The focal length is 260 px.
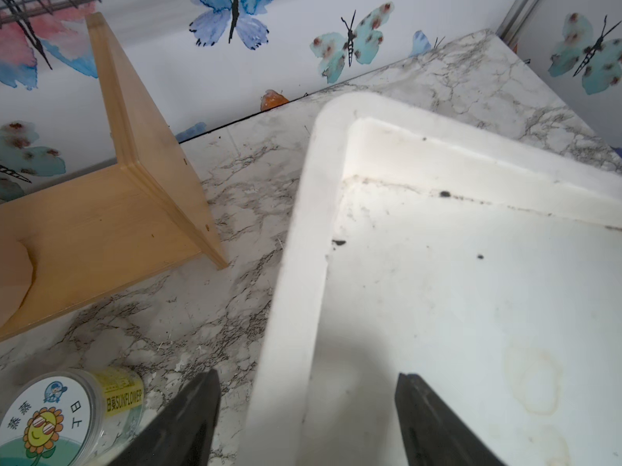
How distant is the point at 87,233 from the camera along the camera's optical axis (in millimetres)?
285

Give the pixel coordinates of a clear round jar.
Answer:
(62, 419)

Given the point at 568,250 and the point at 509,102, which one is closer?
the point at 568,250

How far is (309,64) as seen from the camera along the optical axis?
0.450 m

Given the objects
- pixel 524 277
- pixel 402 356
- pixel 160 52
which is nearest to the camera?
pixel 402 356

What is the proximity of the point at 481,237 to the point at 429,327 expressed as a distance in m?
0.055

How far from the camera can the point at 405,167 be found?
5.02 inches

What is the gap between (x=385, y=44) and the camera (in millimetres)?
491

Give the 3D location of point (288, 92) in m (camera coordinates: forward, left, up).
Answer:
(0.472, 0.041, 0.237)

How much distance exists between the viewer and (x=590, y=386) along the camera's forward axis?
119 millimetres

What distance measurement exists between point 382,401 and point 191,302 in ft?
0.993

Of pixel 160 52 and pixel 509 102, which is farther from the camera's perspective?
pixel 509 102

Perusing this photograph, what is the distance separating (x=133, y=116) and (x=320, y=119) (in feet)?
0.473

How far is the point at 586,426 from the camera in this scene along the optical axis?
4.42 inches

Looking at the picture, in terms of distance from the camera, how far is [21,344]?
0.303 m

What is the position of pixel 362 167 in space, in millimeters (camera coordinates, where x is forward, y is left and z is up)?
(128, -25, 30)

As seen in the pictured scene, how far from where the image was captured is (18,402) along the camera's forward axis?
8.56 inches

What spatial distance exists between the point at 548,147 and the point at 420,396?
23.04 inches
